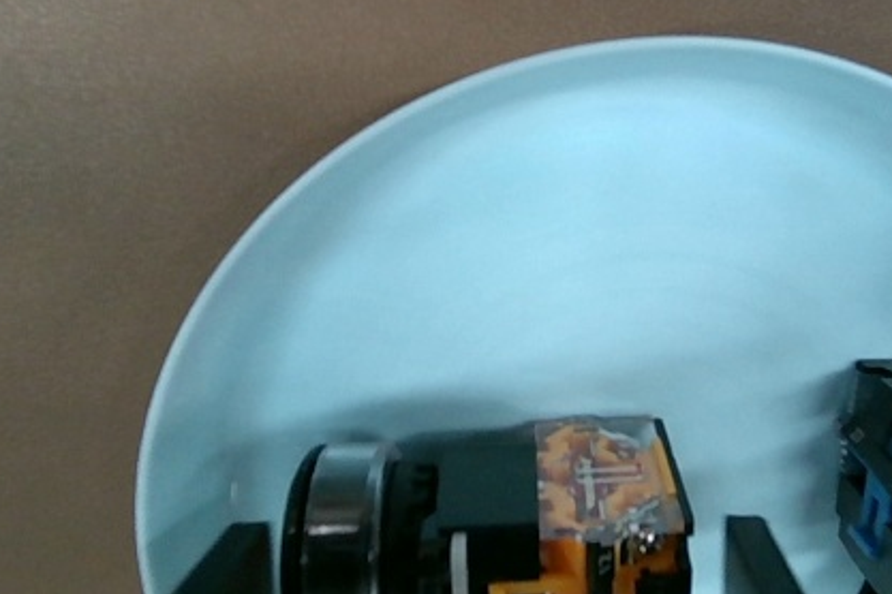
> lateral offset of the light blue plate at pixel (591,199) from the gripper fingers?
right: 1.7 centimeters
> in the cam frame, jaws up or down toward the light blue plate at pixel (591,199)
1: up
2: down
1
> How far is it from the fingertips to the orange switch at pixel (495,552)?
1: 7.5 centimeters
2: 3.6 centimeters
2
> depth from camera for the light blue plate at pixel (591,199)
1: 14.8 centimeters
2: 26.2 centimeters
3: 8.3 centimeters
1
